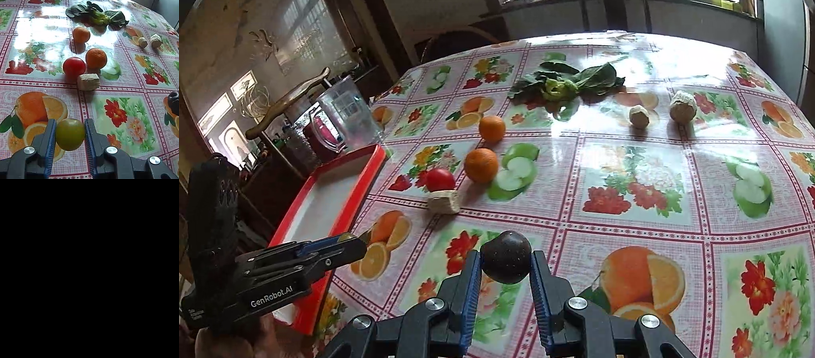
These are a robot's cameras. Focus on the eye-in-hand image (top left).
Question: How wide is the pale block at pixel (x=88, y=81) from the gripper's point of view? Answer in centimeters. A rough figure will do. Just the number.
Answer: 3

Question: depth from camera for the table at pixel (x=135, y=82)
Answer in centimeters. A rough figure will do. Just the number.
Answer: 24

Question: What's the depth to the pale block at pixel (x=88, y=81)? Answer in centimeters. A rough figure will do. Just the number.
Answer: 19

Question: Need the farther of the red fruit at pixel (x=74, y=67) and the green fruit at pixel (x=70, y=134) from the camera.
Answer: red fruit

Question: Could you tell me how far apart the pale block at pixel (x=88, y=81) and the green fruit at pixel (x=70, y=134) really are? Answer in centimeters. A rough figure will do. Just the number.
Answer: 10

